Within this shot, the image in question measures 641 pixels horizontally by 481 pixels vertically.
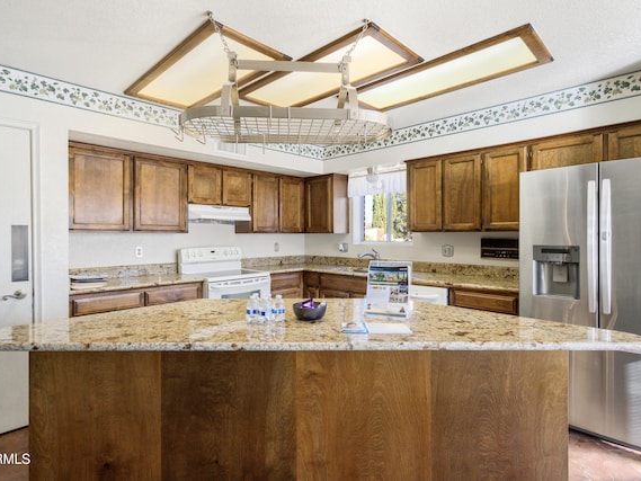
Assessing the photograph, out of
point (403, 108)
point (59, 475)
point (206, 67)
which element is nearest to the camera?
point (59, 475)

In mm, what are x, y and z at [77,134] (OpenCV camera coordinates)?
(-1972, -857, 2845)

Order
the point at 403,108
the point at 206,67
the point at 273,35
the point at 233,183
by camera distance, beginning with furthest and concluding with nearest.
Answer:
the point at 233,183, the point at 403,108, the point at 206,67, the point at 273,35

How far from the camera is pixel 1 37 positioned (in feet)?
6.84

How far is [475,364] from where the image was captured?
1507 mm

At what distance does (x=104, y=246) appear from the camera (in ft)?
11.2

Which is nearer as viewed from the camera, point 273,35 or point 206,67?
point 273,35

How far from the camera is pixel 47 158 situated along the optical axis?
2.62m

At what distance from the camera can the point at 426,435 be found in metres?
1.49

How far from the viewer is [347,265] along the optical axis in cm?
482

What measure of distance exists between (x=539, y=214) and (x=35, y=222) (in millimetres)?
3675

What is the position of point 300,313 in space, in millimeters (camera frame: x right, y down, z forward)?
(-95, 336, 1641)

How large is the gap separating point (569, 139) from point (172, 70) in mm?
3091

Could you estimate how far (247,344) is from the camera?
130 centimetres

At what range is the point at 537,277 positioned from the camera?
2679mm

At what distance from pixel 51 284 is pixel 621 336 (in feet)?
11.2

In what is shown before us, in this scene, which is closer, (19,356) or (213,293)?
(19,356)

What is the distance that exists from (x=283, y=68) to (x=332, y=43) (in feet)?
2.27

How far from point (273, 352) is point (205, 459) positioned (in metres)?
0.55

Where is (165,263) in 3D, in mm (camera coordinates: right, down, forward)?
(-1700, 247, 3865)

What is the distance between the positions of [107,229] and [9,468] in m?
1.80

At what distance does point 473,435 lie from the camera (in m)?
1.51

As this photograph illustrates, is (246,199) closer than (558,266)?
No
